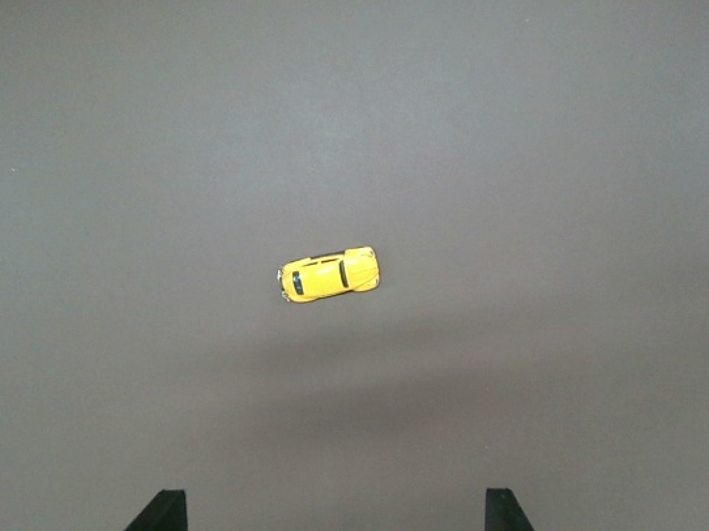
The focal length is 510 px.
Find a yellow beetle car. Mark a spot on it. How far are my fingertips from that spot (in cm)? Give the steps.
Where the fingertips would meet: pixel (337, 496), depth ≈ 16.4 cm
Yellow beetle car: pixel (308, 279), depth ≈ 54.0 cm
Ahead = object depth - fingertip depth = 54.0 - 16.4 = 37.6 cm
Right of the fingertips ≈ -5.4 cm
Down from the fingertips ≈ -9.0 cm
Distance = √(ahead² + right² + down²) = √(37.6² + (-5.4)² + (-9.0)²) = 39.0 cm
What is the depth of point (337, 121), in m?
0.538
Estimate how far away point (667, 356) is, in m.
0.598
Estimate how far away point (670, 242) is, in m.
0.572
